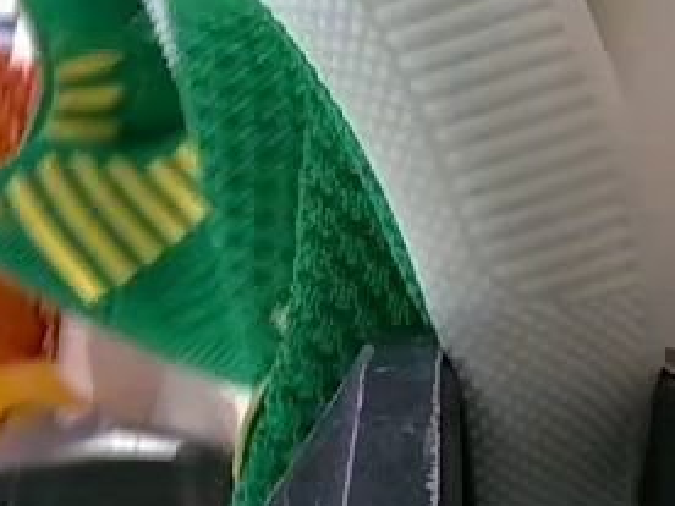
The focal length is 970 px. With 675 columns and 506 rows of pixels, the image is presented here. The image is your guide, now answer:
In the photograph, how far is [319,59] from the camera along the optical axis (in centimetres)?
8.3

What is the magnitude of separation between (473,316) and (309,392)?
3.1cm

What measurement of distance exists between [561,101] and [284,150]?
1.99 inches

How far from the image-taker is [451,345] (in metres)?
0.08

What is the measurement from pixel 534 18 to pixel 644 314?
1.03 inches

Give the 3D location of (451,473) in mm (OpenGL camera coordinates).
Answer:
(8, -16, -69)

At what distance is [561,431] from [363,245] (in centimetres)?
2.8

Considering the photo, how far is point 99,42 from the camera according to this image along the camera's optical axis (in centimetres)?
15.0

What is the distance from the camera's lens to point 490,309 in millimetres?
79

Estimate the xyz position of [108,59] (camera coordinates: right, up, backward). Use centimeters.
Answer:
(-3.3, 2.8, -15.1)

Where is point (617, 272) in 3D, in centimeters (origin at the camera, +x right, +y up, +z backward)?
(2.3, -0.2, -7.8)

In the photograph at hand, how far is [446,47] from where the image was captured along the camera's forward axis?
0.07 m

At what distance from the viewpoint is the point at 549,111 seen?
75 mm

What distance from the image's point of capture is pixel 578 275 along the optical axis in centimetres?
7.7

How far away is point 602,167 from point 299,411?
4.8 centimetres

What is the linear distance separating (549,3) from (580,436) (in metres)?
0.04

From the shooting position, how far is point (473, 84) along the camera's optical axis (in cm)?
7.5

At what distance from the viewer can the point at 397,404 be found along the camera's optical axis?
76 mm
